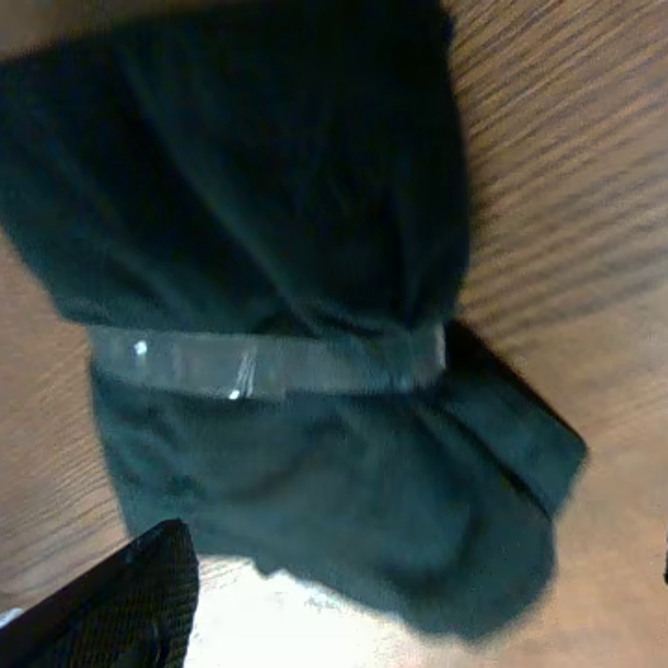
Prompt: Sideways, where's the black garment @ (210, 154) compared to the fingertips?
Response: It comes to 3.9 cm to the left.

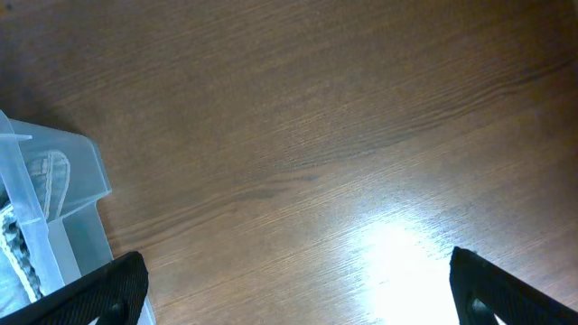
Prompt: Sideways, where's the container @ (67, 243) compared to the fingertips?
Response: It comes to 15.9 cm to the left.

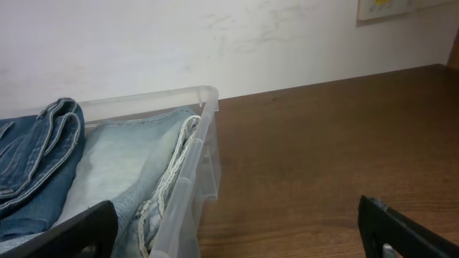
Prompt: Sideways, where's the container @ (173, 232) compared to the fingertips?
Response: It comes to 3.2 cm to the left.

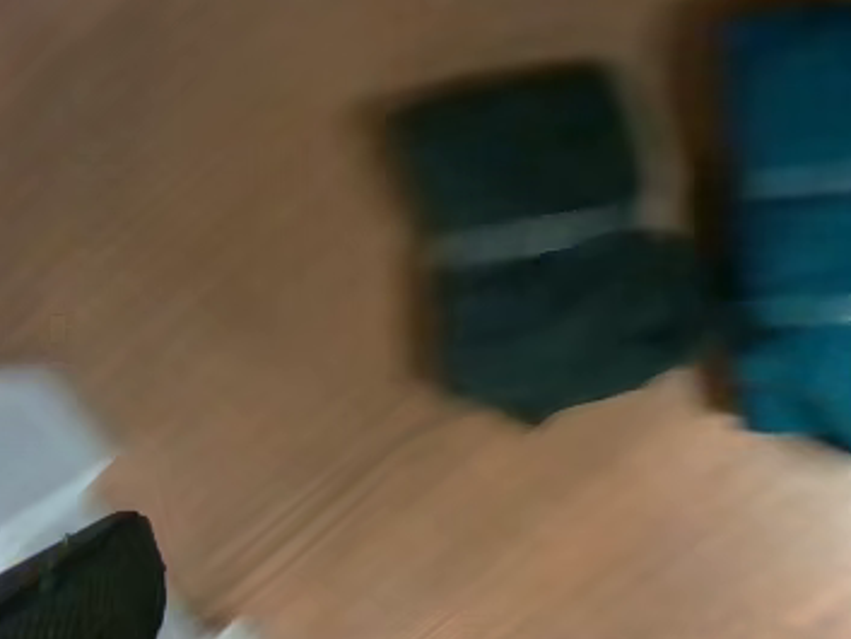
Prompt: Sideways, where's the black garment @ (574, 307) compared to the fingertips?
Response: It comes to 1.7 cm to the right.

